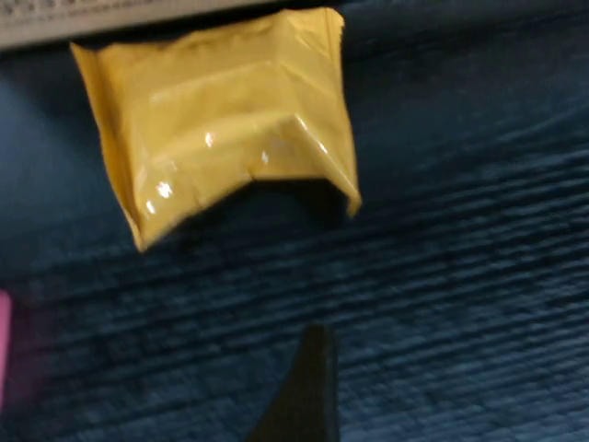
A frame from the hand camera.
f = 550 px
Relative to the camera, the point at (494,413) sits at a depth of 9.6 cm.
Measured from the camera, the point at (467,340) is 10.9 cm away.
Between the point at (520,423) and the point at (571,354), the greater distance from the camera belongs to the point at (571,354).
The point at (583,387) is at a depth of 8.8 cm.
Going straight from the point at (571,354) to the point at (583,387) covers 1.1 cm.
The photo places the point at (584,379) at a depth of 9.0 cm.
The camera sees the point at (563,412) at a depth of 7.9 cm.
